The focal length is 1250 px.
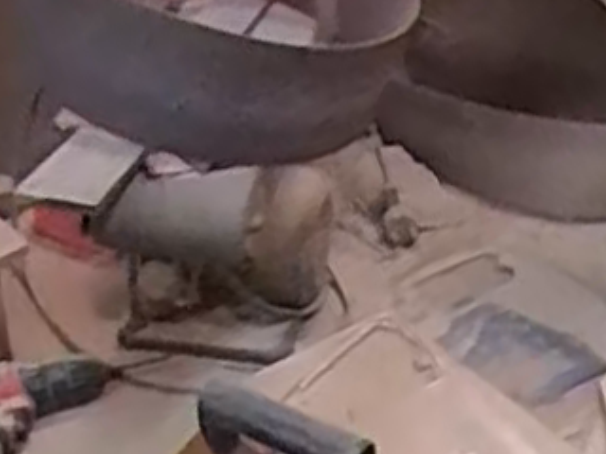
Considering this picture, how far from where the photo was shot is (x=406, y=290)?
1.194m

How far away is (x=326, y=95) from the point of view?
0.853 m

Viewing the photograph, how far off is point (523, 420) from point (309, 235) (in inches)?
9.45

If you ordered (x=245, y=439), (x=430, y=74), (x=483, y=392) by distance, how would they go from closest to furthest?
(x=245, y=439) < (x=483, y=392) < (x=430, y=74)

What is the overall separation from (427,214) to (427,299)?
4.57 inches

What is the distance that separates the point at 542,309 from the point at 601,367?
8.9cm

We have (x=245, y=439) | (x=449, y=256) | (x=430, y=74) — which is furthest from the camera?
(x=430, y=74)

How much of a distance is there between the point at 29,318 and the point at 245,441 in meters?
0.314

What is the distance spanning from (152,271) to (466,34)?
1.720ft

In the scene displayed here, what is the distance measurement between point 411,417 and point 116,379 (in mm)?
256

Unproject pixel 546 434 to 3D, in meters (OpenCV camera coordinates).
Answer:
(0.201, 0.171, 1.033)

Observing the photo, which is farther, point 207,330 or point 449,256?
point 449,256

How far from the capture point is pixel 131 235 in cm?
89.6

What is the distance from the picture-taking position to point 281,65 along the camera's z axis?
2.777 feet

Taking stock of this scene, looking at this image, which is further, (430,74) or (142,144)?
(430,74)

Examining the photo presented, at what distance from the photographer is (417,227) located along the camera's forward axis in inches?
49.39

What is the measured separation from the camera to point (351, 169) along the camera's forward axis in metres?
1.346

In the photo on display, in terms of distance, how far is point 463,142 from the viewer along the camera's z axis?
4.149 feet

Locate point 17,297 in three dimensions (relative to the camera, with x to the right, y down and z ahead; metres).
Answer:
(-0.243, 0.060, 1.064)

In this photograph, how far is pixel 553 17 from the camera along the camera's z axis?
1.303 metres

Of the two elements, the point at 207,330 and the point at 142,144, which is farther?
the point at 207,330

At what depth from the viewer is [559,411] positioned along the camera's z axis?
1.052 meters

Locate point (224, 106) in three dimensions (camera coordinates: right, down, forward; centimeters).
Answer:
(-5.4, -8.3, 85.3)
